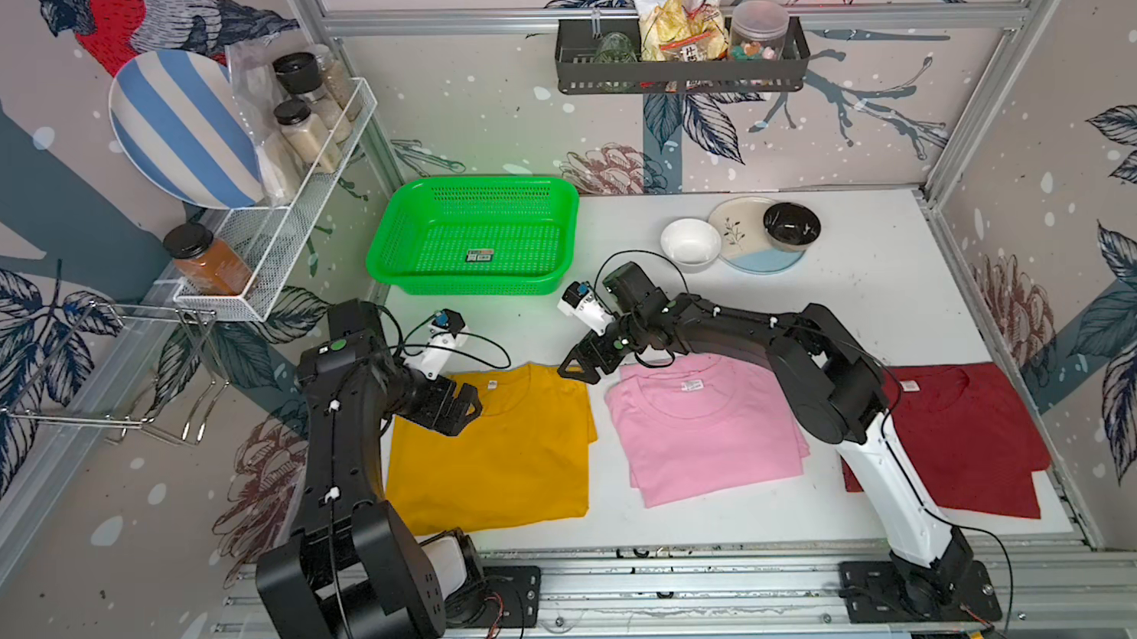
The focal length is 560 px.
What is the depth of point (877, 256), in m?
1.13
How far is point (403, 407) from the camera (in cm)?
68.0
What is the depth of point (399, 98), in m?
1.08
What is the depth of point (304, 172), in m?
0.76
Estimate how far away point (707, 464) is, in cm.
85.5
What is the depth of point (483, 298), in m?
1.05
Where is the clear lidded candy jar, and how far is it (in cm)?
(759, 26), 83.2 cm
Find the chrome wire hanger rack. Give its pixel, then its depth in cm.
(118, 370), 56.6 cm
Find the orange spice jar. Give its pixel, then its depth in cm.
(210, 266), 62.4 cm
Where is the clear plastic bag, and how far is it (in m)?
(252, 61), 0.718 m
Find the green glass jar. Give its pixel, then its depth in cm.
(612, 47), 91.6 cm
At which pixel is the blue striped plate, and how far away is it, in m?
(178, 115), 0.680 m
